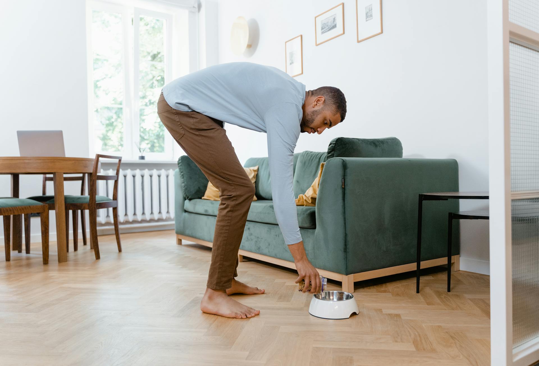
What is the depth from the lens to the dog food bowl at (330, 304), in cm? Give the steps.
Opposite edges: (309, 307), (358, 307)
Physical size parallel to the image plane ~ 19.4 cm
Apparent size = 358 - 309 = 49 px
Focal length ~ 420 px
Depth = focal length * physical size / apparent size = 420 * 19.4 / 49 = 166.3 cm
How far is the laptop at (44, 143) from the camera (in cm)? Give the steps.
Opposite edges: (18, 143), (64, 143)
Physical size parallel to the image plane ~ 35.1 cm
Apparent size = 64 - 18 = 46 px
Depth = focal length * physical size / apparent size = 420 * 35.1 / 46 = 320.5 cm
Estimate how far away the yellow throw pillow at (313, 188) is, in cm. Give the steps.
Opposite edges: (321, 162), (311, 206)
Physical size parallel to the image plane ~ 25.6 cm
Apparent size = sqrt((321 - 311)**2 + (206 - 162)**2) = 45 px
Depth = focal length * physical size / apparent size = 420 * 25.6 / 45 = 238.9 cm
